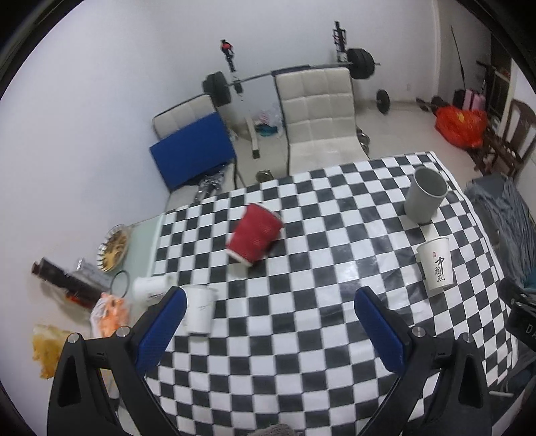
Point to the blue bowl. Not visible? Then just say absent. absent
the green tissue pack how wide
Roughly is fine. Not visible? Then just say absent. absent
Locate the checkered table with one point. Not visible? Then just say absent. x=302, y=335
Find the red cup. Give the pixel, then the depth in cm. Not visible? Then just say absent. x=255, y=235, 42 centimeters
